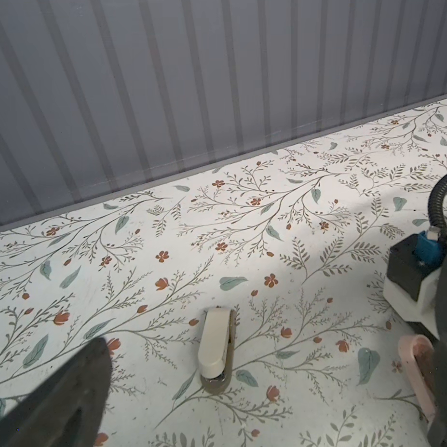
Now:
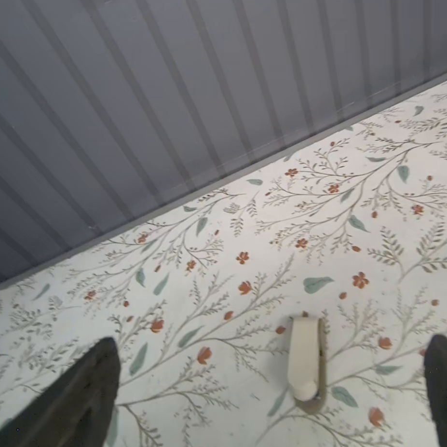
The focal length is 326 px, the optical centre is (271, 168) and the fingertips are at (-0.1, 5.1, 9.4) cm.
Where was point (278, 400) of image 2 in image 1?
[185, 384]
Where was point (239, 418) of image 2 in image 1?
[144, 403]
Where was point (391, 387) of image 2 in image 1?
[288, 368]
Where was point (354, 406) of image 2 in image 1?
[254, 385]
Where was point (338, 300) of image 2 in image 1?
[250, 297]
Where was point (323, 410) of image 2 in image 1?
[226, 391]
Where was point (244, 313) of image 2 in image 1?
[158, 306]
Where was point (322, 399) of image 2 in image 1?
[227, 381]
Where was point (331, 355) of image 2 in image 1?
[238, 343]
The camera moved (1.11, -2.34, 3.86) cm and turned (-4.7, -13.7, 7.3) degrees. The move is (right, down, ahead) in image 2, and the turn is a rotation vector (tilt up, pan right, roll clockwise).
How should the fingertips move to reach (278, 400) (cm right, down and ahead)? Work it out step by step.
Match in image 1: (185, 384)
Lens distortion: small
Without the rotation = (185, 384) rotated by (4.7, 13.7, -7.3) degrees = (291, 347)
Parallax in y = 347 − 400 = -53 px
Pixels from centre = 347 − 168 = 179 px
Depth = (focal length × move down − pixels from centre × move ahead) / parallax = (326 × (-2.34) − 179 × 3.86) / (-53) = (-762.84 − 690.94) / (-53) = -1453.78 / (-53) = 27.4 cm
Right of the camera ≈ 0.6 cm
Down from the camera ≈ 18.3 cm
Offset = (right, down, depth) − fingertips = (0.6, 18.3, 27.4) − (-0.1, 5.1, 9.4) = (0.7, 13.2, 18.0) cm
Would closing now pinch that exact spot? no
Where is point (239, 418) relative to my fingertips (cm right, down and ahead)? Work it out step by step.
Match in image 1: (144, 403)
Lens distortion: small
Without the rotation = (144, 403) rotated by (4.7, 13.7, -7.3) degrees = (257, 362)
Parallax in y = 362 − 418 = -56 px
Pixels from centre = 362 − 168 = 194 px
Depth = (focal length × move down − pixels from centre × move ahead) / parallax = (326 × (-2.34) − 194 × 3.86) / (-56) = (-762.84 − 748.84) / (-56) = -1511.68 / (-56) = 27.0 cm
Right of the camera ≈ -2.6 cm
Down from the camera ≈ 19.4 cm
Offset = (right, down, depth) − fingertips = (-2.6, 19.4, 27.0) − (-0.1, 5.1, 9.4) = (-2.5, 14.3, 17.6) cm
Would closing now pinch that exact spot? no
